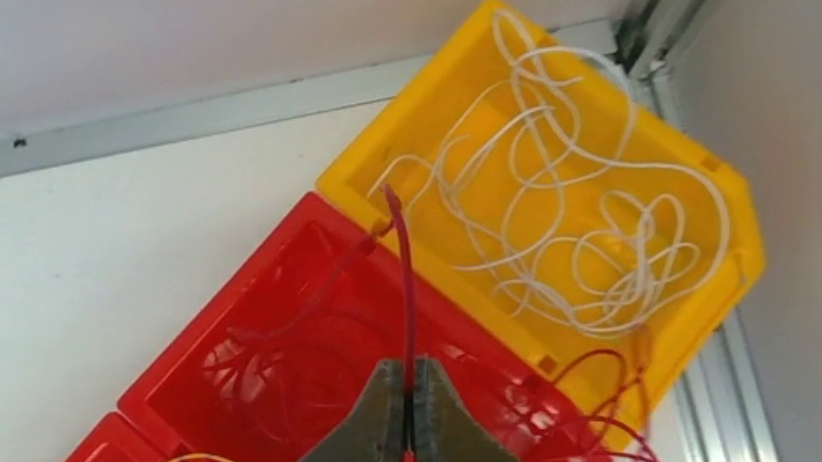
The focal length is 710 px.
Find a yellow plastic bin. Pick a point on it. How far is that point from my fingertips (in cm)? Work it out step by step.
Where the fingertips would meet: pixel (410, 372), depth ≈ 14.9 cm
Yellow plastic bin: pixel (550, 298), depth ≈ 36.1 cm
Ahead = object depth - fingertip depth = 36.1 - 14.9 = 21.2 cm
Right of the fingertips ≈ 7.0 cm
Down from the fingertips ≈ -1.2 cm
Straight-line distance = √(ahead² + right² + down²) = √(21.2² + 7.0² + (-1.2)²) = 22.4 cm
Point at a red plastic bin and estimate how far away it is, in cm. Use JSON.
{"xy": [254, 379], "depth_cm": 35.5}
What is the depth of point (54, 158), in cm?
39.3
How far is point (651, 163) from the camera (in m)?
0.315
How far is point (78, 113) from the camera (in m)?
0.389
